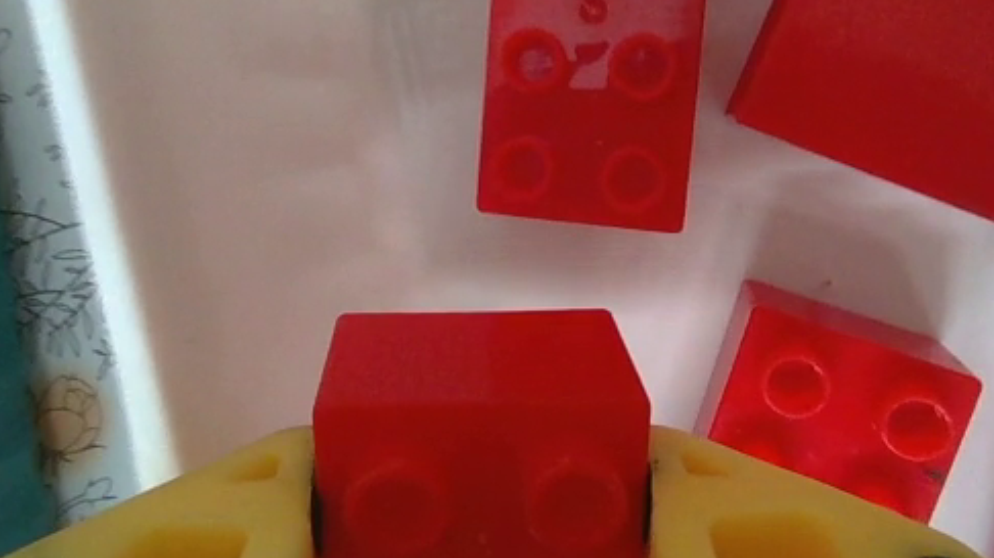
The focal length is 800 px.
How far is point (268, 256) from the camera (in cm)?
11.4
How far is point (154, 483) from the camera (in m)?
0.091
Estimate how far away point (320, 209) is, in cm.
12.7
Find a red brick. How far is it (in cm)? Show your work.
Pixel: (483, 424)
Endpoints: (315, 484), (649, 484)
Apparent span = 649 - 315 = 334 px
Physical span ≈ 3.2 cm
Depth = focal length × physical span / apparent span = 800 × 3.2 / 334 = 7.7 cm
